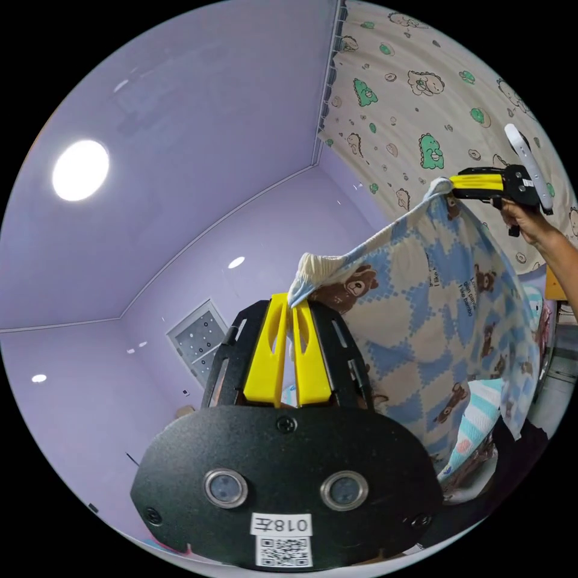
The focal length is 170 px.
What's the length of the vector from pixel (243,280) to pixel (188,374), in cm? 205.8
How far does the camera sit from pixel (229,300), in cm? 259.1
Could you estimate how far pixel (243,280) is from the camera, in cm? 255.5
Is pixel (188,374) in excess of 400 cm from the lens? no
